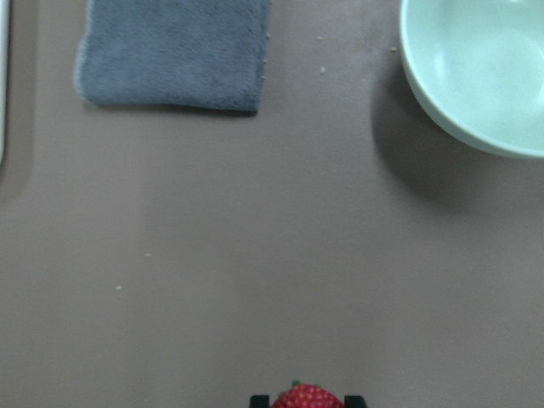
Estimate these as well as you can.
> What is the Euclidean distance between the surface at (12, 264) and the surface at (501, 125)?
They're about 325 mm apart.
> How far back from the lens is the surface at (252, 263)?
I'd say 249 mm.
> How far apart, point to point, are the surface at (404, 127) and the surface at (252, 263)?
About 128 mm.
> What distance is there between the surface at (106, 386) and the surface at (467, 31)?
314 mm or so.
> How far does the camera sit from the surface at (12, 264)?
The surface at (12, 264) sits about 268 mm away.
> Looking at this photo, what's the depth of the surface at (467, 31)?
The camera is 235 mm from the surface at (467, 31).
> Say the depth of the surface at (106, 386).
About 252 mm from the camera.
> At what distance from the camera does the surface at (501, 125) appear?
That's 227 mm.
